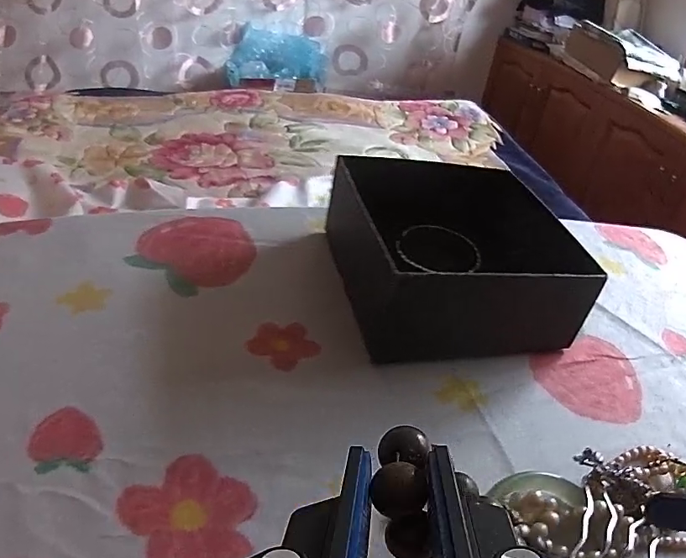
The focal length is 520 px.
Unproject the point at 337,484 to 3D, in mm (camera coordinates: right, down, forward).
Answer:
(-4, 83, 200)

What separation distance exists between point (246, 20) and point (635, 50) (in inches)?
57.23

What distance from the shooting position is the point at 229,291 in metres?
0.289

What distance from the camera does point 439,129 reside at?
1.375 meters

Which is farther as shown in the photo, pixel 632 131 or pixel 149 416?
pixel 632 131

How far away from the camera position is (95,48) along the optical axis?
171.3 centimetres

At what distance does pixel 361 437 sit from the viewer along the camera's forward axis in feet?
0.724

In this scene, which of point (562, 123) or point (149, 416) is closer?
point (149, 416)

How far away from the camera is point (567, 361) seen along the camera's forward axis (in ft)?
0.921

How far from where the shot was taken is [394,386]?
0.248m

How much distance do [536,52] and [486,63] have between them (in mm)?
301

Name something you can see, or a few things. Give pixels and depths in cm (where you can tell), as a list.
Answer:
- open black box (460,259): 33.1 cm
- brown wooden bead bracelet (401,486)

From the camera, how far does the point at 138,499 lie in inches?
7.04

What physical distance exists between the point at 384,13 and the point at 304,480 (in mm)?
2117

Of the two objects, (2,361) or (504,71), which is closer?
(2,361)

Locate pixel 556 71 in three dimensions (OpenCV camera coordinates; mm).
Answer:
(817, -845, 1816)

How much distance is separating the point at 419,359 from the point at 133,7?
1.973 meters

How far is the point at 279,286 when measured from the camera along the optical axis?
297 mm
